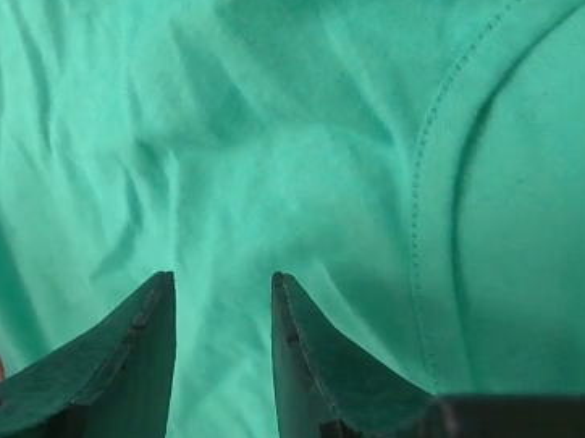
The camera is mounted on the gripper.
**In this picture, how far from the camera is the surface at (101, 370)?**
86 millimeters

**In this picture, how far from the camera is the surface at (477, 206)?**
141 millimeters

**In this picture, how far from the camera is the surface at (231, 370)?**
194 millimeters

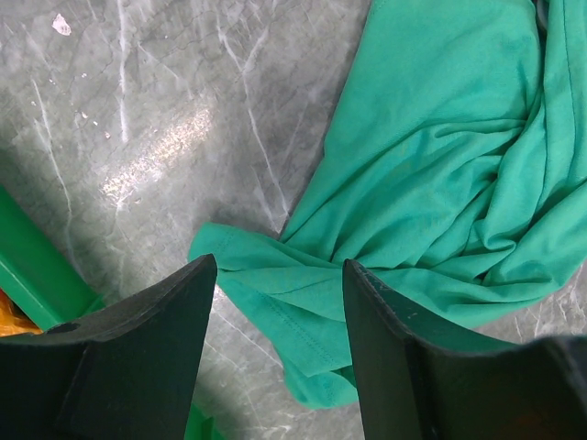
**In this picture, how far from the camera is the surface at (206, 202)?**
234 millimeters

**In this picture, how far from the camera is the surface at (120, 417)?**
72 millimeters

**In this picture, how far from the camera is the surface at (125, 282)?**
240 millimeters

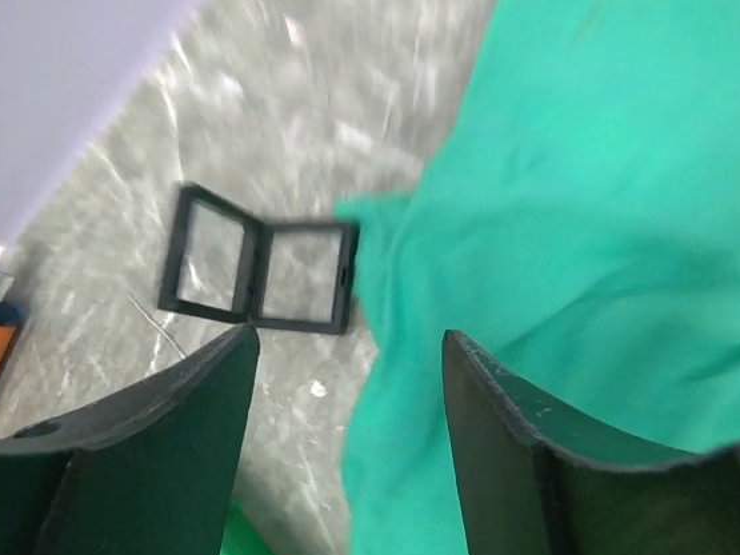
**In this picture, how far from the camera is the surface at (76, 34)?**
360 millimeters

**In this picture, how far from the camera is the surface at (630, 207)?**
269 millimeters

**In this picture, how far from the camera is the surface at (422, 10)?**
352 millimeters

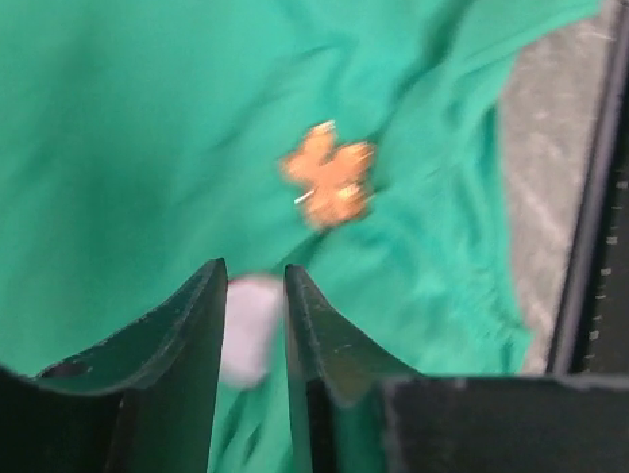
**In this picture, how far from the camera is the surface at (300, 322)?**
102 millimeters

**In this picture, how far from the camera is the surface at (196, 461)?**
115 millimeters

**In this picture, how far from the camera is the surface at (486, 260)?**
290 millimeters

